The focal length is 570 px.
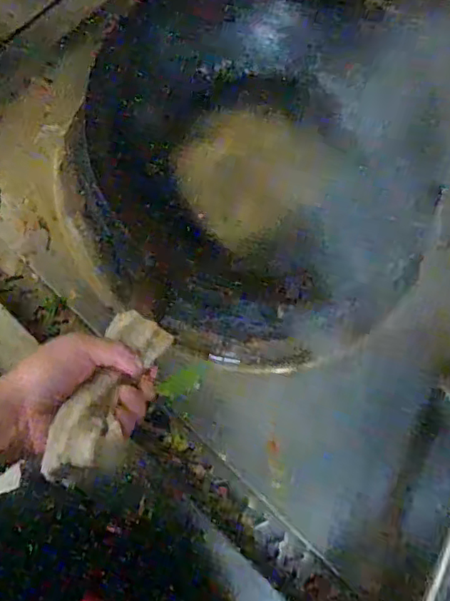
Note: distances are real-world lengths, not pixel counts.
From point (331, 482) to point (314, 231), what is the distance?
0.284 m

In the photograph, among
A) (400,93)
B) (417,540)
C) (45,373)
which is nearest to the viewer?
(45,373)

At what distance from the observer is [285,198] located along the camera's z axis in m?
0.724

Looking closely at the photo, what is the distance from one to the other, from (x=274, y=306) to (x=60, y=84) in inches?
15.61

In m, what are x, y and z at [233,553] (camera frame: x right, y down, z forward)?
(0.001, 0.262, 0.657)

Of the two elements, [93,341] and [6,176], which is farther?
[6,176]

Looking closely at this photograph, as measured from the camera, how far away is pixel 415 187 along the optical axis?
0.748 meters

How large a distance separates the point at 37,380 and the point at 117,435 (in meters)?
0.072

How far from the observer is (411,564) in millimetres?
655

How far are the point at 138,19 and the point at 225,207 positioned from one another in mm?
275

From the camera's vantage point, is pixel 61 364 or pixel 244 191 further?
pixel 244 191

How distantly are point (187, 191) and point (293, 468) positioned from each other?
33.9 centimetres

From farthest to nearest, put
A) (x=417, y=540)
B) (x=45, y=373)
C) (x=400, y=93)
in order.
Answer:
(x=400, y=93), (x=417, y=540), (x=45, y=373)

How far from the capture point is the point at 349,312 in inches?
28.53

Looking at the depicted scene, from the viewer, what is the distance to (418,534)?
2.181ft

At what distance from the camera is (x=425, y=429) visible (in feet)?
2.266

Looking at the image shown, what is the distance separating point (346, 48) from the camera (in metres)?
0.693

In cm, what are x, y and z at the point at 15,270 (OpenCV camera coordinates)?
(-25.9, -3.7, 66.9)

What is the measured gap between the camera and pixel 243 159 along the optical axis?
0.706m

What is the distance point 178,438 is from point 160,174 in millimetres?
313

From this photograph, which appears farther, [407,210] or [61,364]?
[407,210]

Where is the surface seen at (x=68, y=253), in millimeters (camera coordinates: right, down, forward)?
(-194, -59, 680)

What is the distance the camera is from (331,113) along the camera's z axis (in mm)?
713
